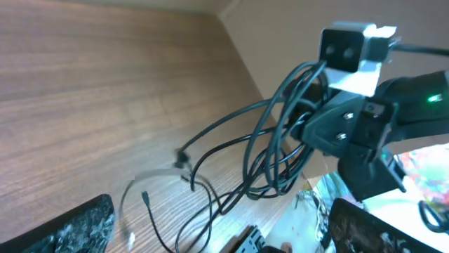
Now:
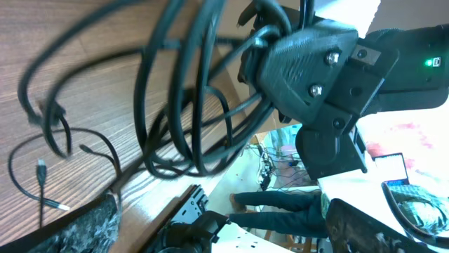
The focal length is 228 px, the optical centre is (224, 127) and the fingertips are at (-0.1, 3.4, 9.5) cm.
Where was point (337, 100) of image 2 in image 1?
[358, 140]
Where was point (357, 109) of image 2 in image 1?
[373, 144]
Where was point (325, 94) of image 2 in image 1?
[349, 137]
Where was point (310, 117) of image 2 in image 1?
[340, 153]
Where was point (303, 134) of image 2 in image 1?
[342, 164]
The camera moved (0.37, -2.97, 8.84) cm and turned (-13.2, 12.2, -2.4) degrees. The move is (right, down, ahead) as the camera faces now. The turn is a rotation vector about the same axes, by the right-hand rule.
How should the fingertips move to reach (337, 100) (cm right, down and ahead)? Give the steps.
In image 1: (358, 140)
Lens distortion: small
Without the rotation = (358, 140) rotated by (13.2, -12.2, 2.4) degrees = (301, 92)
Shift in x = 301 − 337 = -36 px
Pixels from centre = 301 − 224 = 77 px
Depth = (focal length × move right − pixels from centre × move ahead) ÷ shift = (228 × 0.37 − 77 × 8.84) ÷ (-36) = (84.36 − 680.68) ÷ (-36) = -596.32 ÷ (-36) = 16.6 cm
Right of the camera = (x − centre x) × depth ÷ focal length = (337 − 224) × 16.6 ÷ 228 = 8.2 cm
Down from the camera = (y − centre y) × depth ÷ focal length = (100 − 127) × 16.6 ÷ 228 = -2.0 cm
Offset = (right, down, depth) − fingertips = (8.2, -2.0, 16.6) − (-0.1, 3.4, 9.5) = (8.3, -5.4, 7.1) cm
Would closing now pinch that exact spot? no
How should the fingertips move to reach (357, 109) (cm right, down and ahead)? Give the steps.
In image 1: (373, 144)
Lens distortion: small
Without the rotation = (373, 144) rotated by (13.2, -12.2, 2.4) degrees = (312, 97)
Shift in x = 312 − 357 = -45 px
Pixels from centre = 312 − 224 = 88 px
Depth = (focal length × move right − pixels from centre × move ahead) ÷ shift = (228 × 0.37 − 88 × 8.84) ÷ (-45) = (84.36 − 777.92) ÷ (-45) = -693.56 ÷ (-45) = 15.4 cm
Right of the camera = (x − centre x) × depth ÷ focal length = (357 − 224) × 15.4 ÷ 228 = 9.0 cm
Down from the camera = (y − centre y) × depth ÷ focal length = (109 − 127) × 15.4 ÷ 228 = -1.2 cm
Offset = (right, down, depth) − fingertips = (9.0, -1.2, 15.4) − (-0.1, 3.4, 9.5) = (9.1, -4.6, 5.9) cm
Would closing now pinch that exact spot? no
